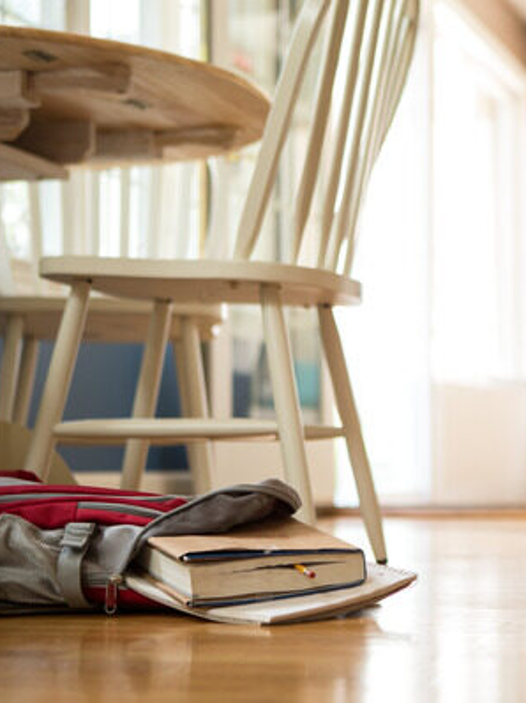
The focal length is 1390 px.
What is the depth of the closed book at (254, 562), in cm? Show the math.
Edges: (145, 576), (359, 547)
Real size ≈ 23.7 cm
Size in pixels = √((359 - 145)² + (576 - 547)²) = 216 px
Depth = focal length · real size / size in pixels = 1390 · 23.7 / 216 = 152.5 cm
